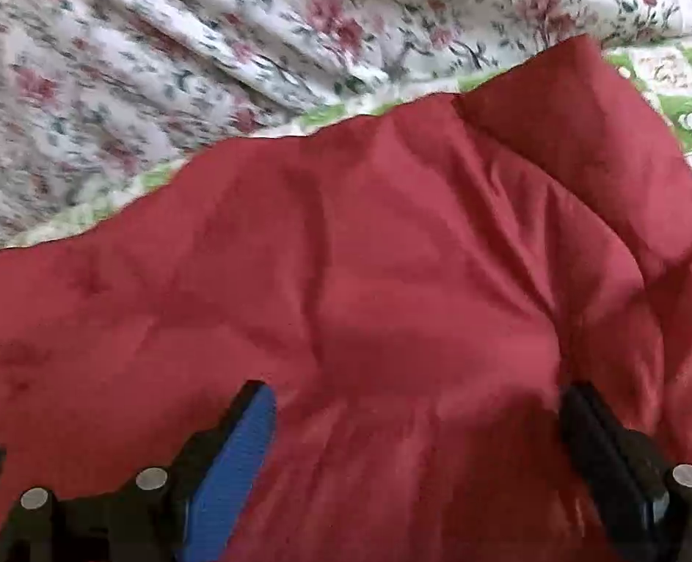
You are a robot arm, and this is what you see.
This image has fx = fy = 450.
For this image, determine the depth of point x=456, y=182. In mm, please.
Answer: about 142 mm
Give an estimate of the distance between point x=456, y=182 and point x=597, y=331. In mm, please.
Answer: about 66 mm
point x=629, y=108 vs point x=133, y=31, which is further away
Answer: point x=133, y=31
